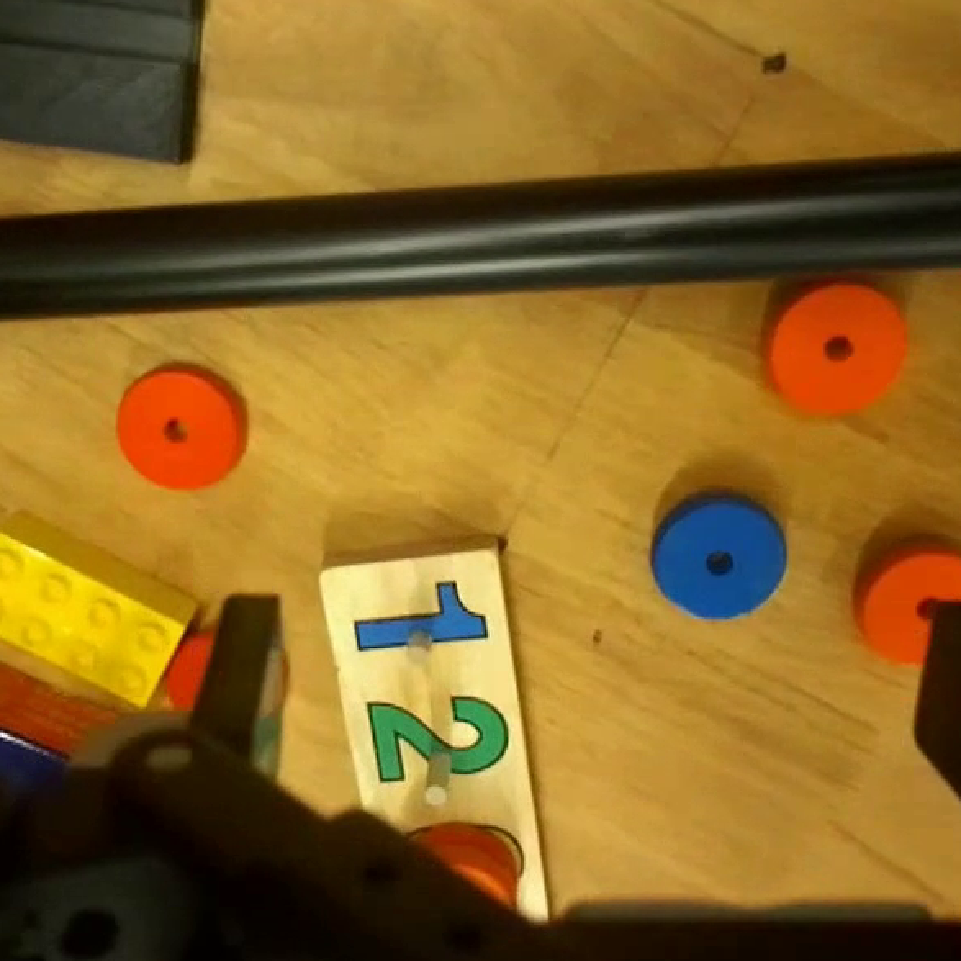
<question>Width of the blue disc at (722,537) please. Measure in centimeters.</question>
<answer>Just about 3.8 cm.</answer>
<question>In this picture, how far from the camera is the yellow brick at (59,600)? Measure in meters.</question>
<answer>Looks like 0.356 m.</answer>
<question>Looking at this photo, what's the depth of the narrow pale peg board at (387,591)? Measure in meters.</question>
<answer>About 0.355 m from the camera.</answer>
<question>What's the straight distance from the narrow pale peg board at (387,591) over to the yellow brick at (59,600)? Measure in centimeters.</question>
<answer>Best guess: 9.7 cm.</answer>
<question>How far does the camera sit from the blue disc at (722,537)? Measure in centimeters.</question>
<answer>Close to 34.1 cm.</answer>
